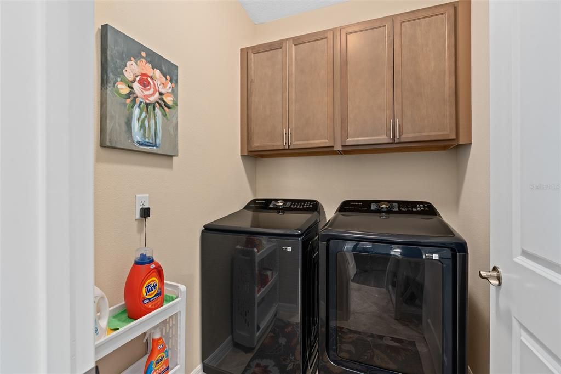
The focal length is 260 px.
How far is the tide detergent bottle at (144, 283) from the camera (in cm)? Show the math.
Opposite edges: (143, 248), (143, 316)
Physical span ~ 29.3 cm
Span in pixels = 316 - 248 = 68 px
Depth = focal length * physical span / span in pixels = 260 * 29.3 / 68 = 112.0 cm
